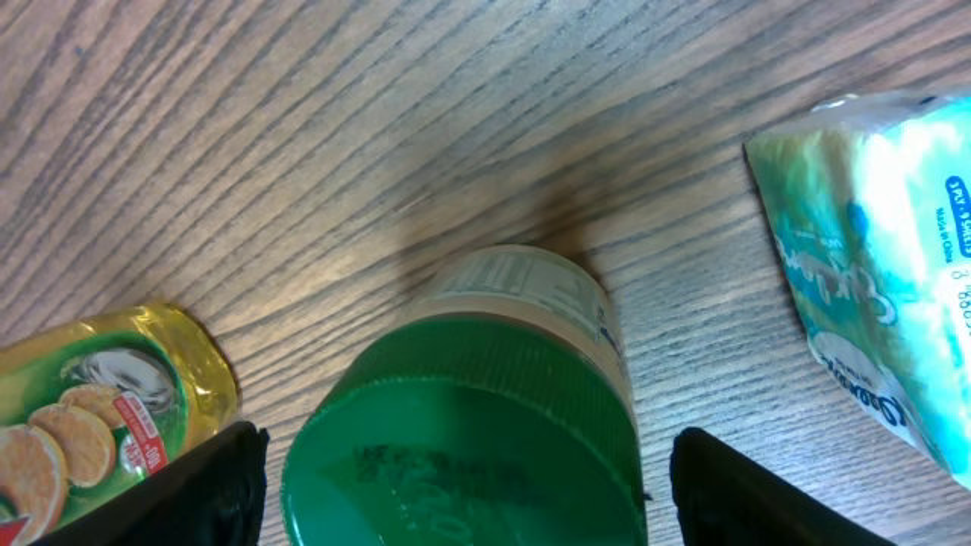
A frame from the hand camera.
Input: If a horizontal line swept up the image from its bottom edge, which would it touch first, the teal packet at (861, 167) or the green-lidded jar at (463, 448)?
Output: the green-lidded jar
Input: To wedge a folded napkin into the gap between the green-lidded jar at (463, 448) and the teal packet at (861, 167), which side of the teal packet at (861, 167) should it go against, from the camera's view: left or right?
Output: left
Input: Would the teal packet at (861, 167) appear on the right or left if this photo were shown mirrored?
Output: left
